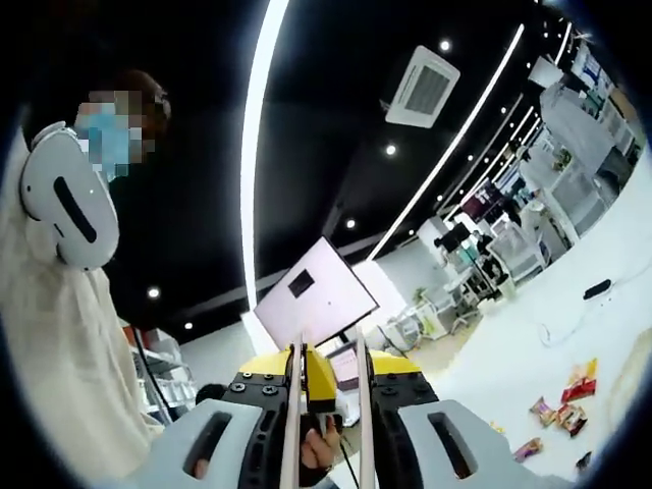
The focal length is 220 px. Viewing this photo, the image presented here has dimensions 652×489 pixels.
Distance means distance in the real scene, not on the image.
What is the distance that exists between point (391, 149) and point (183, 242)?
310.7 centimetres

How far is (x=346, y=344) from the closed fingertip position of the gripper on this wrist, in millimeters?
866

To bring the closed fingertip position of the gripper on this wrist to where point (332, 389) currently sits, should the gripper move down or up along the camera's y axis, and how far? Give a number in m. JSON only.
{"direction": "down", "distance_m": 0.040}

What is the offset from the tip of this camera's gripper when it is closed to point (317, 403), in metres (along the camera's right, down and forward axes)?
(-0.020, 0.054, 0.000)

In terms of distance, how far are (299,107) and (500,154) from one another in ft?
20.237

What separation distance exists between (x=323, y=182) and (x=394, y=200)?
192.3cm

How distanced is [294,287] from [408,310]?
4.224m

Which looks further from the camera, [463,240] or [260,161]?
[463,240]

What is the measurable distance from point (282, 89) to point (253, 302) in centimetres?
344.2

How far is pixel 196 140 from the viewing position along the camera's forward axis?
145.2 centimetres

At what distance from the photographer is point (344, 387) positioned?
905mm

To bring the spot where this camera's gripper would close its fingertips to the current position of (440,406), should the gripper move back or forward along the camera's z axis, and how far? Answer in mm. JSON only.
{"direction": "back", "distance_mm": 79}

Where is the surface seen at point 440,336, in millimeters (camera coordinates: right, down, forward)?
(2051, 1554, 3413)

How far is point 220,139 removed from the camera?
1.592 m

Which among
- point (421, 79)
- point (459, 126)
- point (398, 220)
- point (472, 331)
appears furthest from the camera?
point (398, 220)

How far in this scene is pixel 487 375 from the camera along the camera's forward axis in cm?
44.9

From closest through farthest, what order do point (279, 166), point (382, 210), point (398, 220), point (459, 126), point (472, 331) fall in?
point (279, 166) → point (472, 331) → point (459, 126) → point (382, 210) → point (398, 220)

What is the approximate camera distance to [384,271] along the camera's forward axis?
5751mm

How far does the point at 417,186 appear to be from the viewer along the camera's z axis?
4.076 metres

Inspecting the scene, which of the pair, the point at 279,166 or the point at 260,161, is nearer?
the point at 260,161

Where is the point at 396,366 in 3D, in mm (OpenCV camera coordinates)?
(29, 49, 81)

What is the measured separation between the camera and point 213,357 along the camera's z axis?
367.1 cm

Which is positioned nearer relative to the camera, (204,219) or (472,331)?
(204,219)

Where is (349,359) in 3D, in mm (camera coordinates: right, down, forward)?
(91, 480, 891)

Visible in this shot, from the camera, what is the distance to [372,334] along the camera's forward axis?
4.772m

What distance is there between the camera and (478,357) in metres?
0.603

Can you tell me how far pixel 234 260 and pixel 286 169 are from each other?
1.696 m
